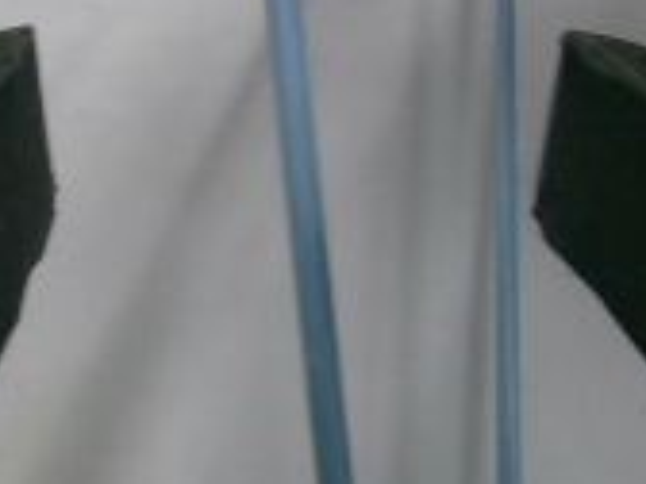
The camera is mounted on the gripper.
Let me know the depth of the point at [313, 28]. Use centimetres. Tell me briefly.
The point at [313, 28] is at a depth of 20.4 centimetres.
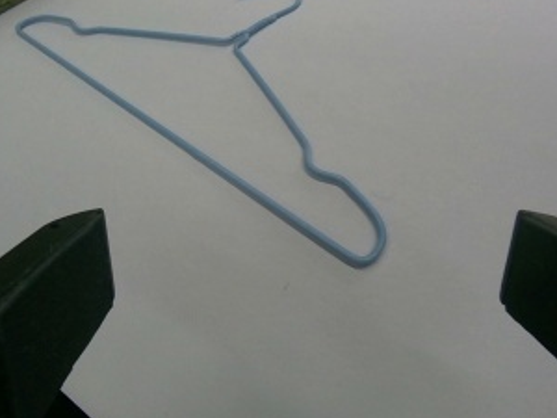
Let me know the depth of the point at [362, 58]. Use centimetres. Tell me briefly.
The point at [362, 58] is at a depth of 31.4 centimetres.
